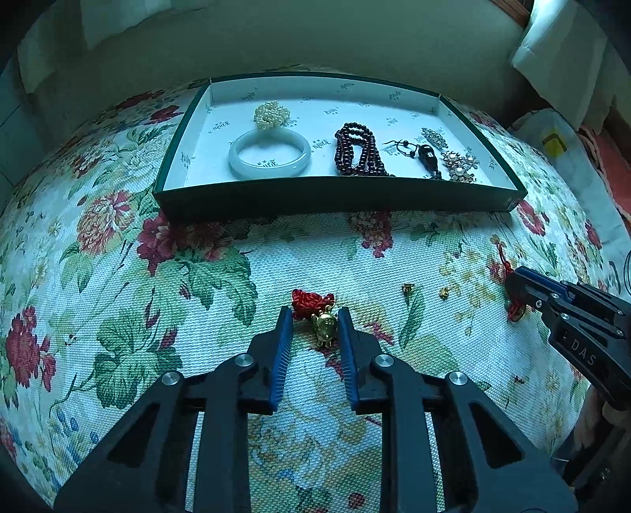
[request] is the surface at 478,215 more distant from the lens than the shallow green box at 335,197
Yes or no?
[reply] Yes.
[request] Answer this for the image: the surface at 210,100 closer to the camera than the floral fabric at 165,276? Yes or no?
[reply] No.
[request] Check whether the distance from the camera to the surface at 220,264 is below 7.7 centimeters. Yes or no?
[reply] No.
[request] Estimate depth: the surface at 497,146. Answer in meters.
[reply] Approximately 0.300 meters.
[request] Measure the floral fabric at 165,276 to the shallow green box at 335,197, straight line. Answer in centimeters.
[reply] Approximately 12.2 centimeters.
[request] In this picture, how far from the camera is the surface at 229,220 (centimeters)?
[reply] Approximately 15.9 centimeters.
